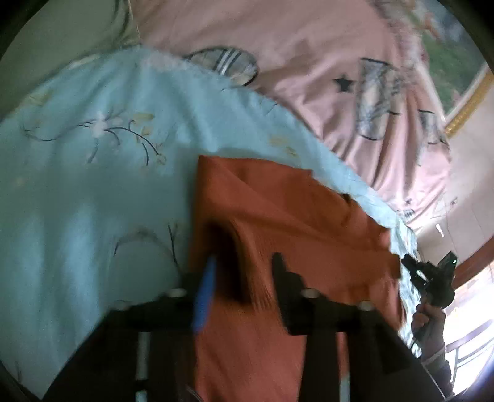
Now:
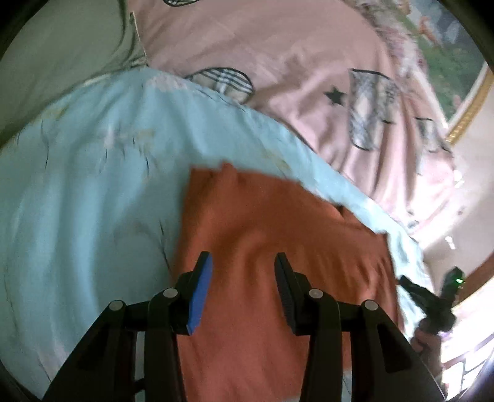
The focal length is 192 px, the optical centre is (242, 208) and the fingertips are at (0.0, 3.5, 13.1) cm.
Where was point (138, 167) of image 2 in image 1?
[135, 155]
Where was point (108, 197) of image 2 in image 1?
[101, 191]
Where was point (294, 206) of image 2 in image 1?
[303, 197]
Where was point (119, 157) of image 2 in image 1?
[113, 145]
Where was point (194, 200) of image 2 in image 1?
[203, 191]
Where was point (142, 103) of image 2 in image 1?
[137, 85]
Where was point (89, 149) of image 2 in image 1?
[77, 137]
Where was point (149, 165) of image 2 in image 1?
[148, 152]
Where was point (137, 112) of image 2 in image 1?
[132, 95]
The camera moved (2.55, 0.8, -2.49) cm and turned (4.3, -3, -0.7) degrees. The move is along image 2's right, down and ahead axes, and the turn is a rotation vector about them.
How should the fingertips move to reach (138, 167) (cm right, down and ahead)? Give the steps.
In image 1: (135, 155)
Lens distortion: too large to triangulate
Depth ≈ 19.2 cm
Right of the camera ≈ -11.9 cm
Down from the camera ≈ -4.7 cm
Offset = (right, down, depth) - fingertips = (-11.9, -4.7, 19.2) - (0.0, 3.5, 13.1) = (-11.9, -8.2, 6.1) cm
Would closing now pinch that exact spot? no
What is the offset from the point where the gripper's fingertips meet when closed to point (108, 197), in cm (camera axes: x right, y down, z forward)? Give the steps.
In image 1: (101, 191)
Lens distortion: too large to triangulate
Depth ≈ 15.8 cm
Right of the camera ≈ -13.5 cm
Down from the camera ≈ -1.1 cm
Offset = (right, down, depth) - fingertips = (-13.5, -1.1, 15.8) - (0.0, 3.5, 13.1) = (-13.5, -4.6, 2.7) cm
Would closing now pinch that exact spot? no
